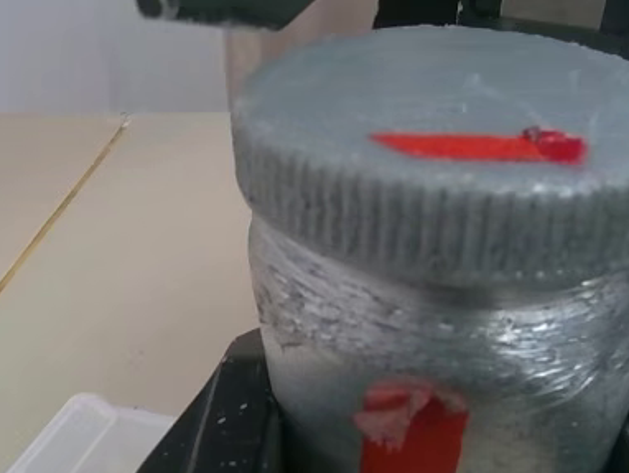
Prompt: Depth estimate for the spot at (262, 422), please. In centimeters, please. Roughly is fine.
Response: From the viewpoint of this photo, the spot at (262, 422) is 7 centimeters away.

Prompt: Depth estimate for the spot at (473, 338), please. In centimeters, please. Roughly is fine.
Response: From the viewpoint of this photo, the spot at (473, 338) is 5 centimeters away.

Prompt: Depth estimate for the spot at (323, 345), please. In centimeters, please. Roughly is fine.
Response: From the viewpoint of this photo, the spot at (323, 345) is 6 centimeters away.

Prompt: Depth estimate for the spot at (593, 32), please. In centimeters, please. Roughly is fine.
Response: From the viewpoint of this photo, the spot at (593, 32) is 10 centimeters away.

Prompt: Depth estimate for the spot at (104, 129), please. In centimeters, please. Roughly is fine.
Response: From the viewpoint of this photo, the spot at (104, 129) is 61 centimeters away.

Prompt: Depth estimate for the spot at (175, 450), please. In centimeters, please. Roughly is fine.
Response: From the viewpoint of this photo, the spot at (175, 450) is 7 centimeters away.

